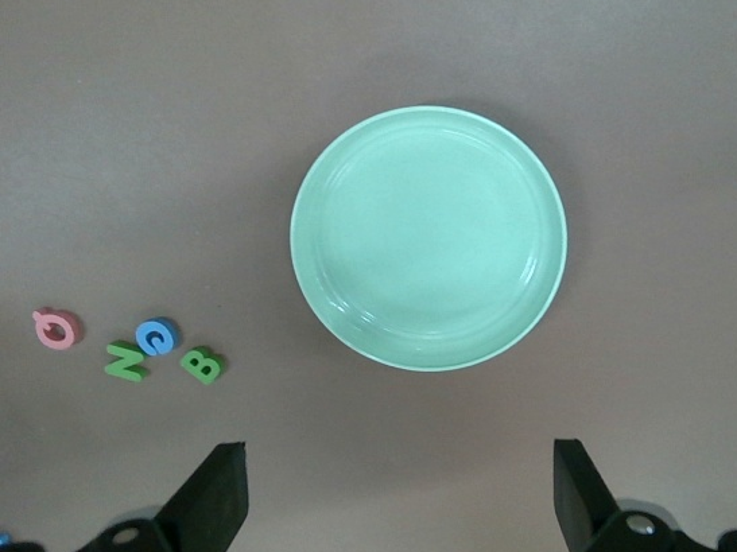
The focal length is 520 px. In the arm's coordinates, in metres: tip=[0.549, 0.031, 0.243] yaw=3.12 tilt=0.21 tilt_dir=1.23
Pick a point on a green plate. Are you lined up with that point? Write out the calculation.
Green plate: at (429, 221)
Where the gripper would land: (437, 239)
Gap right in the picture ≈ -0.006 m
Gap up in the picture ≈ 0.014 m
Picture right, in the arm's axes = (cos(yaw), sin(yaw)) = (cos(3.12), sin(3.12)) = (-1.000, 0.022)
Picture up, in the arm's axes = (-sin(yaw), cos(yaw)) = (-0.022, -1.000)
Move = gap right × picture right + gap up × picture up = -0.006 × (-1.000, 0.022) + 0.014 × (-0.022, -1.000) = (0.006, -0.014) m
Goal = tip + move = (0.549, 0.031) + (0.006, -0.014) = (0.555, 0.017) m
Distance to move = √(0.006² + (-0.014)²) = 0.015 m
Lined up (within 0.02 m)? 0.015 < 0.02, so yes
